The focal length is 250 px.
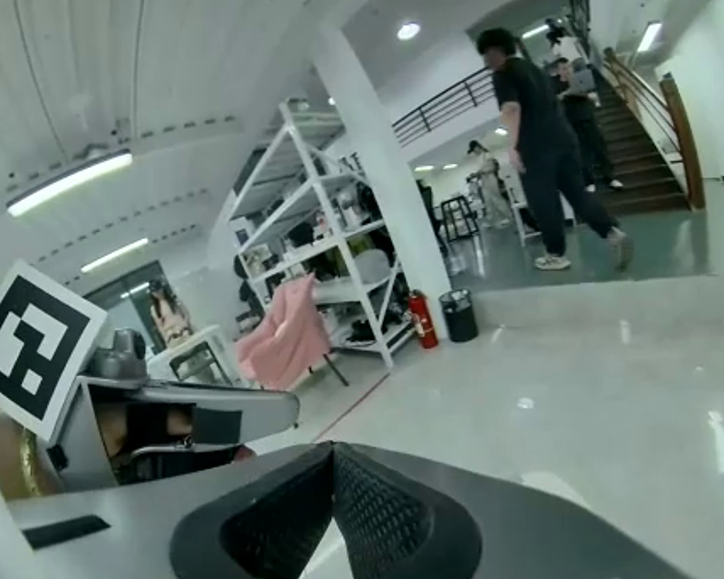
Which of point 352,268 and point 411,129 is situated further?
point 411,129

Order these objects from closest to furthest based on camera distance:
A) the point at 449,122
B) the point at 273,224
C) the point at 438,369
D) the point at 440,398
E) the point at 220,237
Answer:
the point at 440,398 → the point at 438,369 → the point at 273,224 → the point at 220,237 → the point at 449,122

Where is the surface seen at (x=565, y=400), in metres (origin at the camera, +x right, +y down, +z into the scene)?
(0.923, 0.461, 0.928)

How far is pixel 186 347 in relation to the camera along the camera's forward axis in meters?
2.227

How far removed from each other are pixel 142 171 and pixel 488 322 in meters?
3.809

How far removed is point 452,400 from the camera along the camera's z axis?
1250mm

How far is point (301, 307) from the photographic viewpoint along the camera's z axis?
5.446 feet

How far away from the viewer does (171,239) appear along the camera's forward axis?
14.758ft

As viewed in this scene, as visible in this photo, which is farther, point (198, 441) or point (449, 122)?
point (449, 122)

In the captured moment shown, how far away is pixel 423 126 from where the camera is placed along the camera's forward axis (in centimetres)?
630.9

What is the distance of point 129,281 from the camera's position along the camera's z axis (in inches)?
154.60

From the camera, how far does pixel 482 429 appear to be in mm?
992

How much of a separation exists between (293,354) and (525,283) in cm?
161.2

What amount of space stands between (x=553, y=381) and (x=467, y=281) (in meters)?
1.124

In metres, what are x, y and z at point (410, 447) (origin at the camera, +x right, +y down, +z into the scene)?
(0.234, 0.719, 1.042)

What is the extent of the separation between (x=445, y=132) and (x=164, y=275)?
7180 mm

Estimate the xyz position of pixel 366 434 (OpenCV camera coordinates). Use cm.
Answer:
(3.3, 76.2, 122.9)

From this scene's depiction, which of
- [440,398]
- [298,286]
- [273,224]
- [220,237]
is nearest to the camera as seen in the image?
[440,398]

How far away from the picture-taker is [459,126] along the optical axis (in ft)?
18.542

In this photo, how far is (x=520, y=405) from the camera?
1.028 metres

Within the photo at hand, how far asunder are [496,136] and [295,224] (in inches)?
231.01

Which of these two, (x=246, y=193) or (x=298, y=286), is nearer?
(x=298, y=286)

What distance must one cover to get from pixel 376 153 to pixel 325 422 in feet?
6.091
